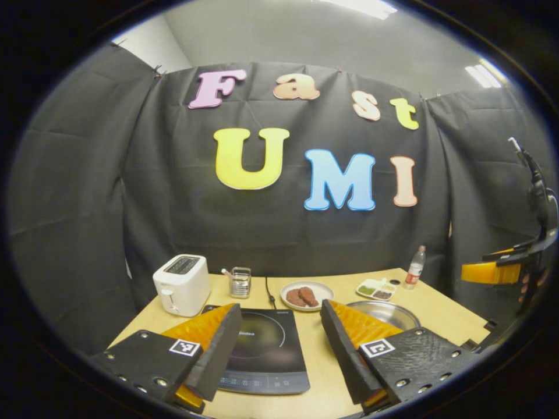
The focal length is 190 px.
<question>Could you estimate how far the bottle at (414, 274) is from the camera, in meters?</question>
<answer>0.635 m.</answer>
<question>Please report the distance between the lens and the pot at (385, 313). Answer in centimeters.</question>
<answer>48.0 cm.</answer>
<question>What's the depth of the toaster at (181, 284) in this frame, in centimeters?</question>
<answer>45.7 cm.</answer>
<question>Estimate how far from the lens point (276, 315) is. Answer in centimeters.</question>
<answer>48.9 cm.</answer>
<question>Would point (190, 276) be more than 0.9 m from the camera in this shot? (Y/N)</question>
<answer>N.</answer>
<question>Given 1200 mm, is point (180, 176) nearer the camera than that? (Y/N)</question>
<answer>Y.</answer>
